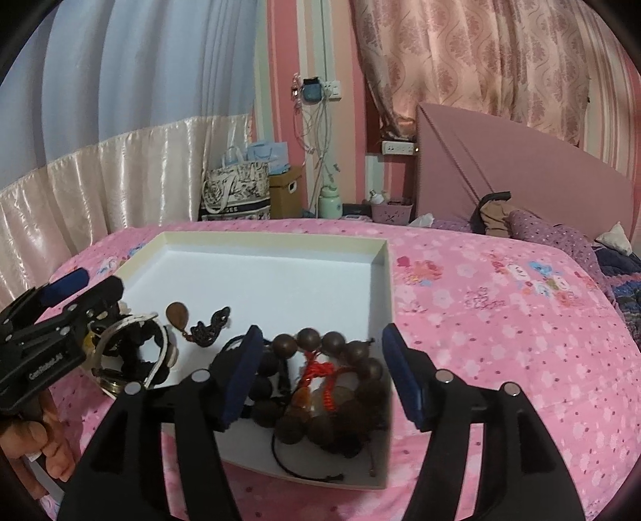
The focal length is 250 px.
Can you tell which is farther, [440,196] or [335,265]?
[440,196]

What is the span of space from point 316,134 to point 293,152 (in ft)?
0.465

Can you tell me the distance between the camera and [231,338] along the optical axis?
19.9 cm

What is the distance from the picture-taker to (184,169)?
0.611 metres

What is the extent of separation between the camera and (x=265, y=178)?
83.9 centimetres

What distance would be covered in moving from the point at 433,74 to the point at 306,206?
35.72 inches

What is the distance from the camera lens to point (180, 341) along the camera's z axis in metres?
0.194

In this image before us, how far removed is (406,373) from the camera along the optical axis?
7.9cm

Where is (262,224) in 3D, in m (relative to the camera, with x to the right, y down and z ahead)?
(-0.093, -0.062, 0.385)

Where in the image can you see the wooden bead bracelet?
[341, 384]

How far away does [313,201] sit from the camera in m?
1.211

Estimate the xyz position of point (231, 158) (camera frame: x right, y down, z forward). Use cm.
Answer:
(-37.9, -44.4, 94.0)

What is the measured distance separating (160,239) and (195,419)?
34.6cm

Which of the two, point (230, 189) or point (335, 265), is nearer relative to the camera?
point (335, 265)

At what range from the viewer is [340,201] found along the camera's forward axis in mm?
1153

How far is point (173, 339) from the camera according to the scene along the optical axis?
0.196 metres

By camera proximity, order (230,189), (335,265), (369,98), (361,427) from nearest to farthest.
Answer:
(361,427)
(335,265)
(230,189)
(369,98)

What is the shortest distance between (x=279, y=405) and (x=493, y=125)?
126.4cm
